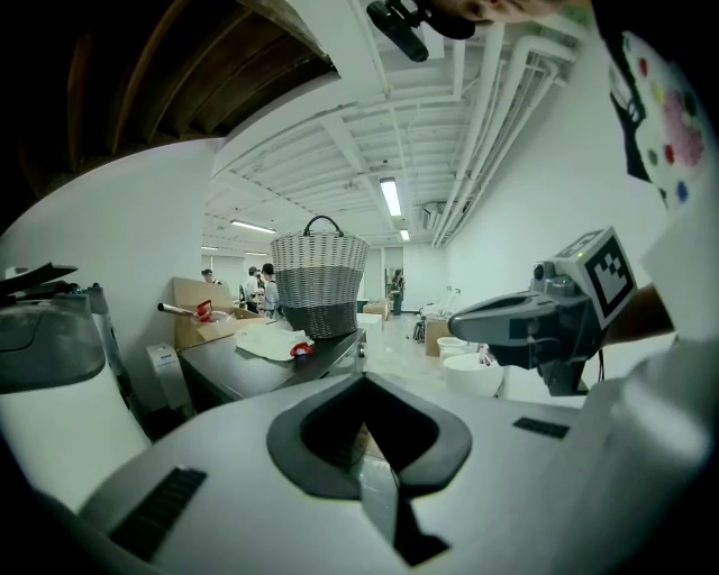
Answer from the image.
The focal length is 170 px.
How much extra depth does the spot at (482, 358) have over the wicker basket at (321, 285)? Roughly is fine.
0.8 m
How do the spot at (481, 365) and the spot at (481, 243) compare, which is closer to the camera?
The spot at (481, 365)
Which is closest to the camera between the spot at (372, 346) and the spot at (449, 254)?
The spot at (372, 346)
what is distance of the spot at (329, 275) to the camera
Roughly is fine.
0.6 m
In the actual world, the spot at (329, 275) is how far from the spot at (335, 145)? Roughly is fine.
1.9 m
How far from the camera would you say the spot at (335, 145) is? Roughly is fine.
1.6 m
